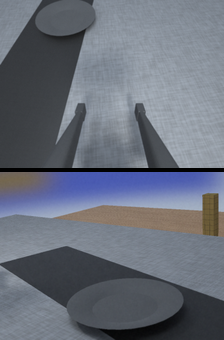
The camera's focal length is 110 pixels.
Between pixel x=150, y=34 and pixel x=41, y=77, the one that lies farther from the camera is pixel x=150, y=34.
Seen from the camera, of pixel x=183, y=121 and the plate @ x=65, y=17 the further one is the plate @ x=65, y=17.
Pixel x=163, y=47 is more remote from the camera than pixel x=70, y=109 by 3.2 inches.
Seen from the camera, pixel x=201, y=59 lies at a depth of 11.8 inches.
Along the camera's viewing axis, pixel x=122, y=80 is 10.7 inches out.
